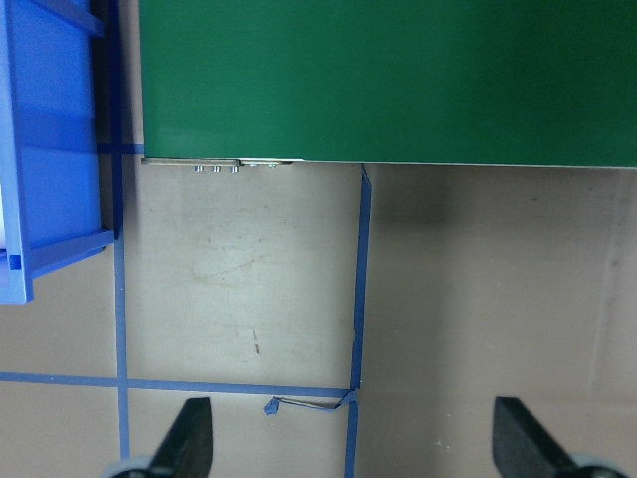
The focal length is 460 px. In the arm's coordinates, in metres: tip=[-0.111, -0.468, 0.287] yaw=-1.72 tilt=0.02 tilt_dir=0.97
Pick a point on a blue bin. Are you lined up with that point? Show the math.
Blue bin: at (50, 188)
Where the gripper would land: (340, 267)
Gap right in the image ~ -0.228 m
Gap up in the image ~ 0.082 m
Image right, in the arm's axes = (cos(yaw), sin(yaw)) = (cos(-1.72), sin(-1.72)) = (-0.149, -0.989)
Image up, in the arm's axes = (-sin(yaw), cos(yaw)) = (0.989, -0.149)
Move = gap right * image right + gap up * image up = -0.228 * (-0.149, -0.989) + 0.082 * (0.989, -0.149) = (0.115, 0.213) m
Target = tip + move = (-0.111, -0.468) + (0.115, 0.213) = (0.004, -0.255) m
Length of the move = sqrt(0.115**2 + 0.213**2) = 0.242 m
Lined up (within 0.02 m)? 0.242 >= 0.02, so no
